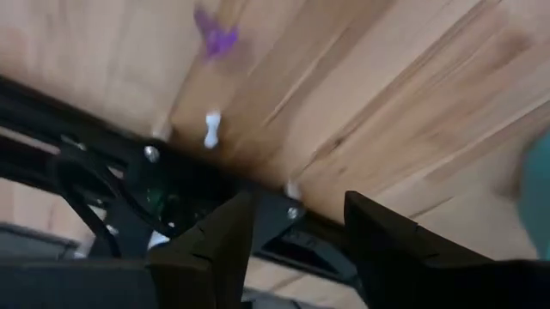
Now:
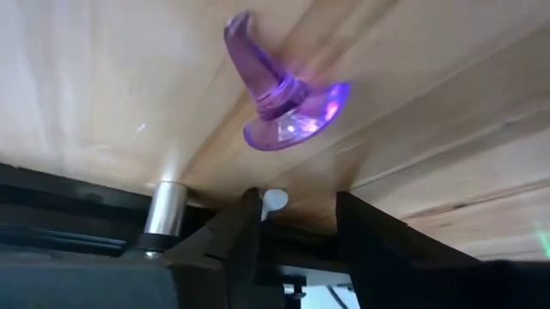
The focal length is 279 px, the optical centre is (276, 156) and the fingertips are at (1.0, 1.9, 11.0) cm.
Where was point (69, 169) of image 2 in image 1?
[107, 104]
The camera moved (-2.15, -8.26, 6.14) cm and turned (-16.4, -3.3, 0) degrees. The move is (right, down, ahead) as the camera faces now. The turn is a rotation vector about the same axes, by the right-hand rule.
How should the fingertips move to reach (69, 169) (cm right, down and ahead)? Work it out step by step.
In image 1: (107, 104)
Lens distortion: small
Without the rotation = (107, 104) rotated by (16.4, 3.3, 0) degrees = (113, 18)
Shift in y = 18 - 169 = -151 px
Pixels from centre = 18 - 156 = -138 px
Depth = (focal length * move down - pixels from centre * move ahead) / shift = (279 * (-8.26) - (-138) * 6.14) / (-151) = (-2304.54 - (-847.32)) / (-151) = -1457.22 / (-151) = 9.7 cm
Right of the camera = (x - centre x) * depth / focal length = (69 - 276) * 9.7 / 279 = -7.2 cm
Down from the camera = (y - centre y) * depth / focal length = (169 - 156) * 9.7 / 279 = 0.5 cm
Offset = (right, down, depth) - fingertips = (-7.2, 0.5, 9.7) - (1.0, 1.9, 11.0) = (-8.2, -1.4, -1.3) cm
Between the fingers? no
